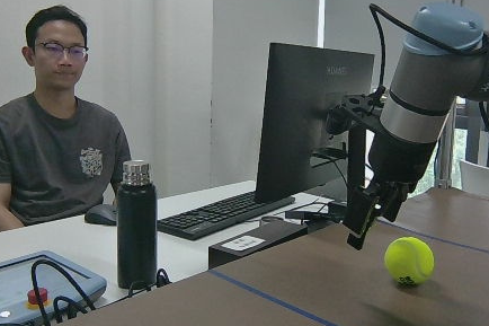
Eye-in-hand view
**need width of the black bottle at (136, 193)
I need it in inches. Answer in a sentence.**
The black bottle at (136, 193) has a width of 2.6 in.

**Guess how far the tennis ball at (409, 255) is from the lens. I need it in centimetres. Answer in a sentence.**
Looking through the camera, the tennis ball at (409, 255) is about 73.5 cm away.

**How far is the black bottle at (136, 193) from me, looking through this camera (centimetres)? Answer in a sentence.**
The estimated depth of the black bottle at (136, 193) from the camera is 91.5 cm.

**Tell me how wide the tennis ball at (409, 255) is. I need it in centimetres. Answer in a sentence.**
The physical width of the tennis ball at (409, 255) comes out to 6.8 cm.

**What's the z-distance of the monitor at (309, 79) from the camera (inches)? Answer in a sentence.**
The monitor at (309, 79) appears at a camera distance of 43.6 in.

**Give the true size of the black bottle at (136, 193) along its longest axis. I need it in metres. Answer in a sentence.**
The estimate for the length of the black bottle at (136, 193) is 0.226 m.

